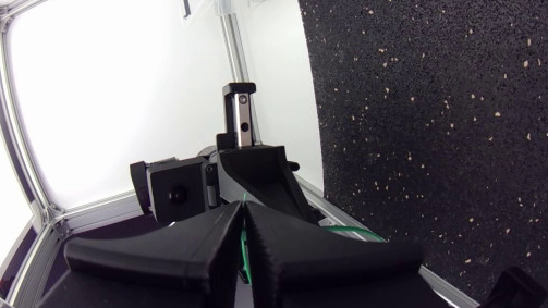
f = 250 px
I'd like the distance from the camera to the spot at (78, 191). Reply in plain English.
The spot at (78, 191) sits about 61cm away.
Next, the distance between the spot at (154, 44) and the spot at (76, 133). Reply in plain English.
They're about 36cm apart.
Check: the spot at (76, 133) nearer than 100cm to camera?
Yes
Can you tell how far the spot at (185, 212) is from the camera? Reply in plain English.
It's about 19cm away.
Guess how far the spot at (354, 205) is from the lens. Reply in plain English.
The camera is 43cm from the spot at (354, 205).
What's the depth to the spot at (437, 65)? Reply in plain English.
Roughly 21cm.
